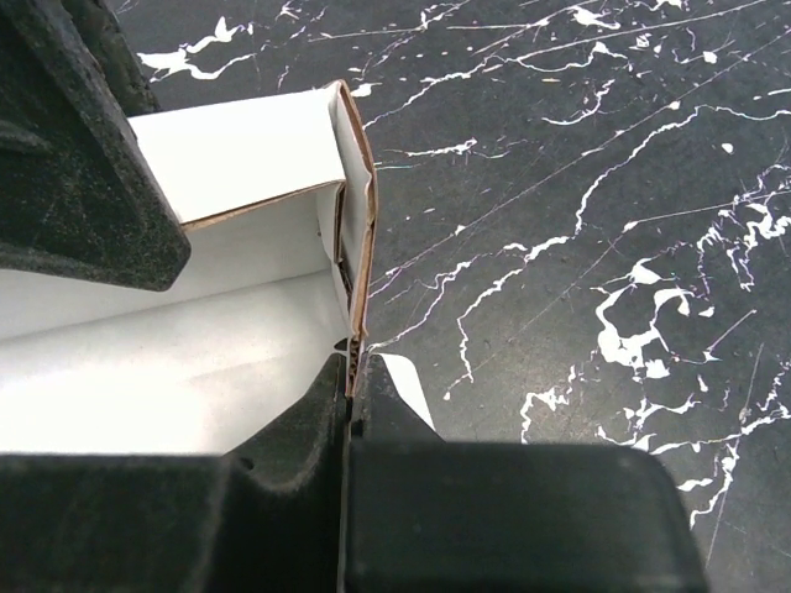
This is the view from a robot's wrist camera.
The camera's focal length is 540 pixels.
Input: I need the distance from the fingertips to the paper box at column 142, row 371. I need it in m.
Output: 0.064m.
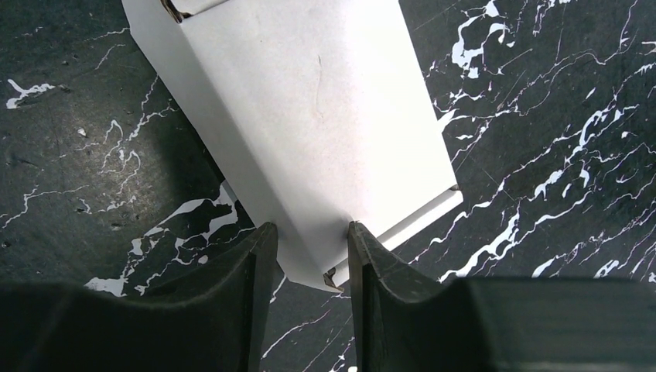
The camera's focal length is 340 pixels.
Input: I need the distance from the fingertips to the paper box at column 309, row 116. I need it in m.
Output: 0.049m.
